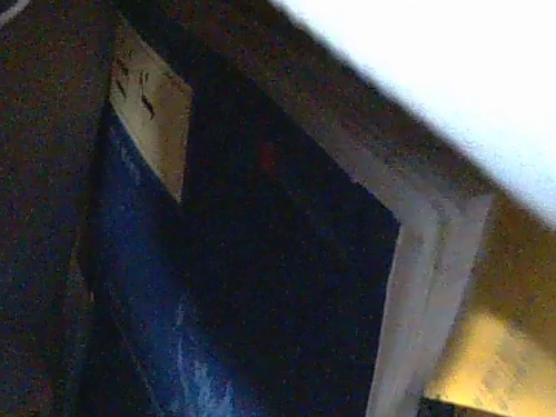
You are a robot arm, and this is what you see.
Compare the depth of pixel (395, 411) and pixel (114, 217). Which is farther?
pixel (114, 217)
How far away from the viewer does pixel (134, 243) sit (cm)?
15.3cm
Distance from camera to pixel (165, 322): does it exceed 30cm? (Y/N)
N
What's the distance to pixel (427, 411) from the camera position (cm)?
9.1cm
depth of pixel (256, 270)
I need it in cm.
11.4cm
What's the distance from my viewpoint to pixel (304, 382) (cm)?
10.9cm
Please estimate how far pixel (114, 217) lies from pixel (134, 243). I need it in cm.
1.2cm
